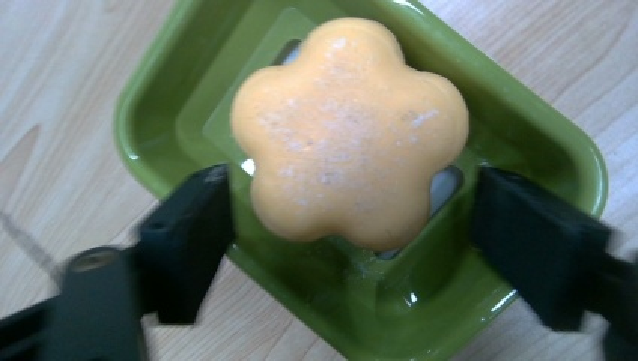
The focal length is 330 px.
* **camera range gap the spot at (2, 265) over the green soap dish located at (519, 128):** 8 centimetres.
* **the orange flower-shaped soap located at (349, 124) camera depth:** 8 centimetres.
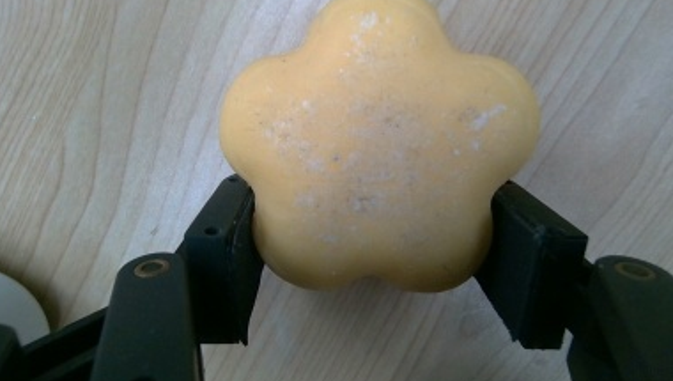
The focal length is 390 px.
* **the spot at (278, 225) camera depth:** 7 centimetres.
